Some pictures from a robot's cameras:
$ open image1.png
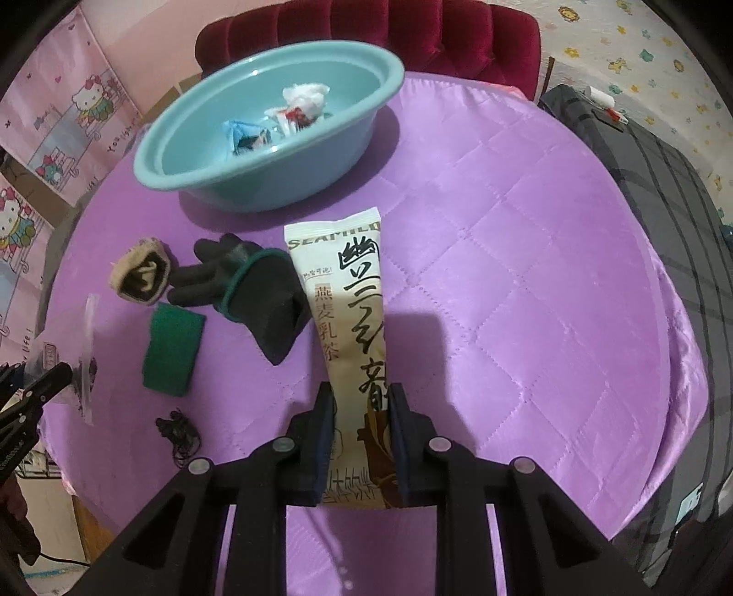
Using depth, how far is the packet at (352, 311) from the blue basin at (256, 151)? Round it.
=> 12 cm
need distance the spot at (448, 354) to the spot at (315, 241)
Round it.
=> 11 cm
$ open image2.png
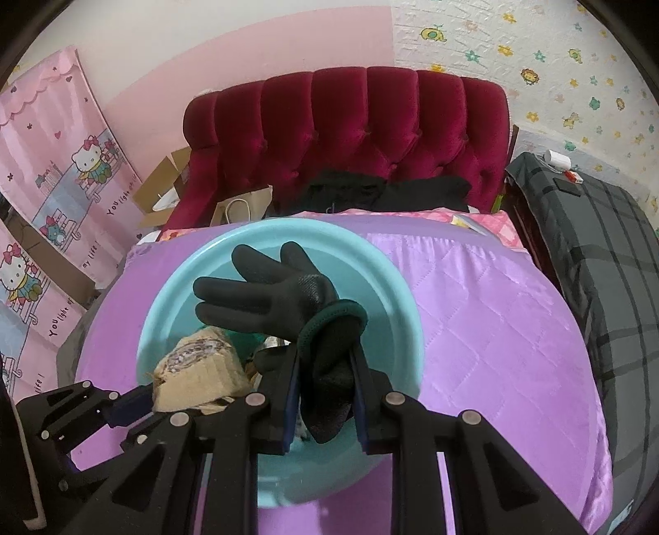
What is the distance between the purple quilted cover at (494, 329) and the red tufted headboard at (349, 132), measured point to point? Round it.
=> 77 cm
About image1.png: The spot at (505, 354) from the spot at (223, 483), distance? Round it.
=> 18 cm
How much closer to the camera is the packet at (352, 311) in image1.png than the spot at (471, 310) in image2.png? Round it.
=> 15 cm
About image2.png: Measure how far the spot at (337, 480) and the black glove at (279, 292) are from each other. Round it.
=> 13 cm
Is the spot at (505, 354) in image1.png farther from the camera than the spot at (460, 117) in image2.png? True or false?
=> False
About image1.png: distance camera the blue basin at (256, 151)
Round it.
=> 14 cm
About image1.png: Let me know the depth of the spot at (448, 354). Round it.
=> 18 cm
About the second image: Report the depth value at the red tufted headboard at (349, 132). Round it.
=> 75 cm
